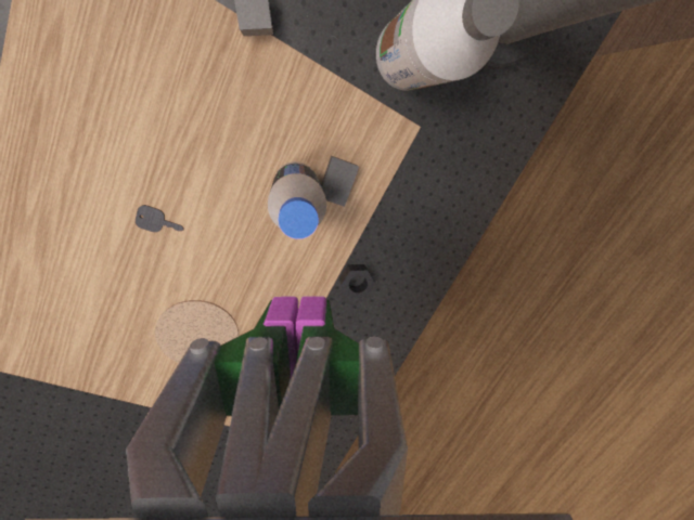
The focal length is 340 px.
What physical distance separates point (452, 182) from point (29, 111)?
0.449 m

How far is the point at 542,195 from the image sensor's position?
0.569 metres

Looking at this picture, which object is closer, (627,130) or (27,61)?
(27,61)

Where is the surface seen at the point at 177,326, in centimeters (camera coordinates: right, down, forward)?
(-21.7, 8.5, 43.6)

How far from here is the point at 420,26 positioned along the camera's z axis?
0.798 feet

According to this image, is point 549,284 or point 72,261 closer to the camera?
point 72,261

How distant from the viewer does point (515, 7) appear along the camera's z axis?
20.7 cm

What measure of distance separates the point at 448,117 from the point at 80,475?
0.720 m

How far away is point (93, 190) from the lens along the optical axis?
1.196 ft

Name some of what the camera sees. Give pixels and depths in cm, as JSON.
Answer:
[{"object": "nut", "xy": [362, 286], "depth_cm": 44.9}, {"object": "block", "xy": [338, 180], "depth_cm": 38.1}, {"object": "coaster", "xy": [192, 326], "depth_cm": 44.0}, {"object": "bottle", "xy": [296, 208], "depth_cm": 25.5}, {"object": "cube", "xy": [254, 17], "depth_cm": 30.4}, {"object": "key", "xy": [153, 219], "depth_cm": 38.2}]

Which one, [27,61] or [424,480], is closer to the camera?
[27,61]

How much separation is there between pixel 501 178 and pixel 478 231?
72mm

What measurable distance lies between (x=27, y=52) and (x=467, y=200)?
0.477m

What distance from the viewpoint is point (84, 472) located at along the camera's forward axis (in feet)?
1.680

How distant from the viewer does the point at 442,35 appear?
0.769 ft

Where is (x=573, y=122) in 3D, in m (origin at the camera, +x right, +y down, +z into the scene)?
(0.374, -0.227, 0.565)

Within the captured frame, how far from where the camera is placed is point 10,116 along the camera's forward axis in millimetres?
329

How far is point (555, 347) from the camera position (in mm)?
453
